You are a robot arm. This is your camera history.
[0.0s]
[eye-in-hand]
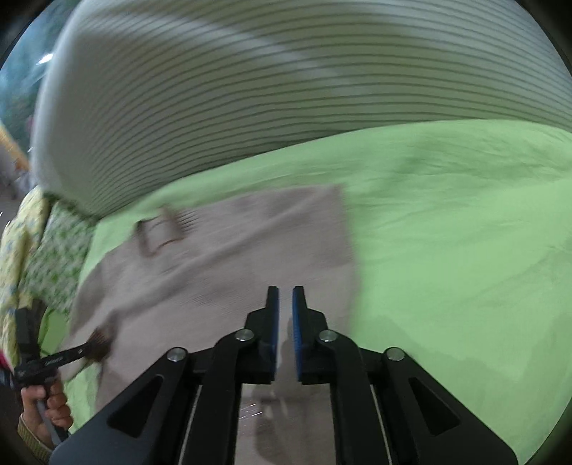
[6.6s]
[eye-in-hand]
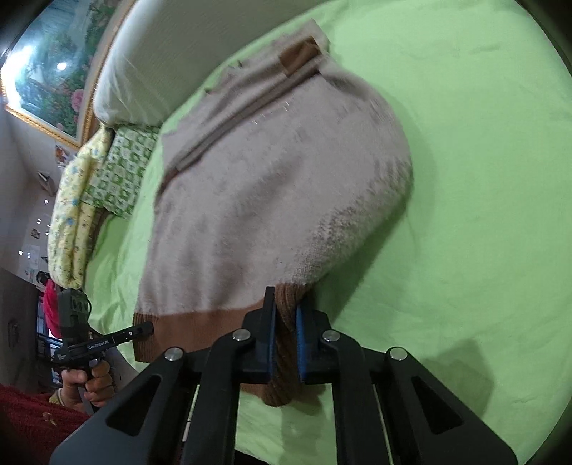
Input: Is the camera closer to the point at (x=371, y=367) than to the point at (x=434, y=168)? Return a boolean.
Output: True
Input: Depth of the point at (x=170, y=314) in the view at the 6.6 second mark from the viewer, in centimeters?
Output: 25.6 centimeters, roughly.
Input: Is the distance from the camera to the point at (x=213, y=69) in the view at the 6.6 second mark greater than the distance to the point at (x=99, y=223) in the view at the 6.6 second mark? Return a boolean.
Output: False
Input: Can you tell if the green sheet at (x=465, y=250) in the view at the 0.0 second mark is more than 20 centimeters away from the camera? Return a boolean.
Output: False
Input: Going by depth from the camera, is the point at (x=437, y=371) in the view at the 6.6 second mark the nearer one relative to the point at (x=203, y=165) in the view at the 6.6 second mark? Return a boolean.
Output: True
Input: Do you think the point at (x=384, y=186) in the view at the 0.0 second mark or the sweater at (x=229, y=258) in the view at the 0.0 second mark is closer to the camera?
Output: The point at (x=384, y=186) in the view at the 0.0 second mark, by the look of it.
